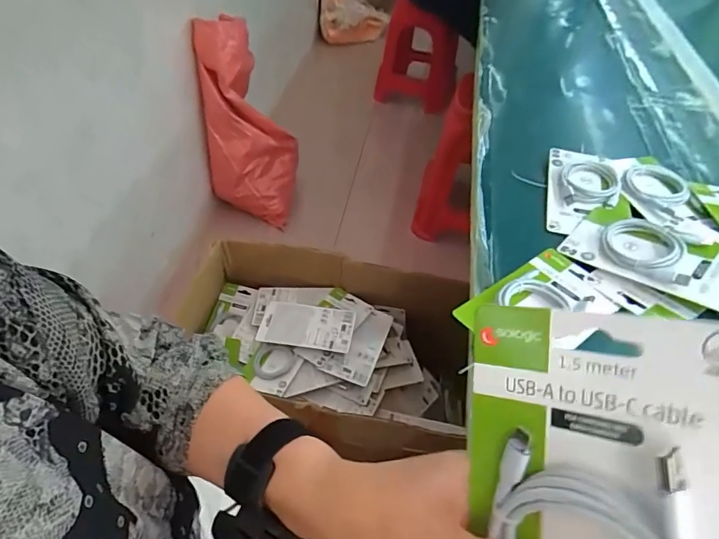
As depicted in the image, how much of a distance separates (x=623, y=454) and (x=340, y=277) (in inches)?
28.81

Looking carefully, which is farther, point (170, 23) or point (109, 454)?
point (170, 23)

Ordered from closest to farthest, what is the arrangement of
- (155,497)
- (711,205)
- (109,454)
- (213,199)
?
(109,454), (155,497), (711,205), (213,199)

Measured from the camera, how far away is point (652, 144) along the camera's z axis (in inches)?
28.93

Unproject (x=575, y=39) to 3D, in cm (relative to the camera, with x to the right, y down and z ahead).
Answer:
(59.4, -63.8, 121.9)

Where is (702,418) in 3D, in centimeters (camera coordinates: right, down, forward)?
(12.8, 5.6, 16.4)

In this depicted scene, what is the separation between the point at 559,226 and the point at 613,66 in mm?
538

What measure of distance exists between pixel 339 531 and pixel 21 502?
0.141 meters

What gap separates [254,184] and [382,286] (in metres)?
0.831

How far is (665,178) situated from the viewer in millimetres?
600

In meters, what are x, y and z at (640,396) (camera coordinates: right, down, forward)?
(0.112, 0.051, 0.175)

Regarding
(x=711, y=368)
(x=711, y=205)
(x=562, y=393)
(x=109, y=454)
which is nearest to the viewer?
(x=711, y=368)

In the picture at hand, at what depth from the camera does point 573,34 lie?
121.0 centimetres

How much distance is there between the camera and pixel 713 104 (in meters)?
0.794

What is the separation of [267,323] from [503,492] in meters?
0.673

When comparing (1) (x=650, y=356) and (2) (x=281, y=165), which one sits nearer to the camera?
(1) (x=650, y=356)

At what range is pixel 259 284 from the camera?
37.30 inches

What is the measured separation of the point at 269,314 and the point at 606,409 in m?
0.726

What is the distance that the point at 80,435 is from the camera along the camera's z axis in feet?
0.751

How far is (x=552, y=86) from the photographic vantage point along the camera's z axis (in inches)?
32.60

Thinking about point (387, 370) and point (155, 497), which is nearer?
point (155, 497)

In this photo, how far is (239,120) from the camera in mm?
1411

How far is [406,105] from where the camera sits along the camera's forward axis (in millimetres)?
2236
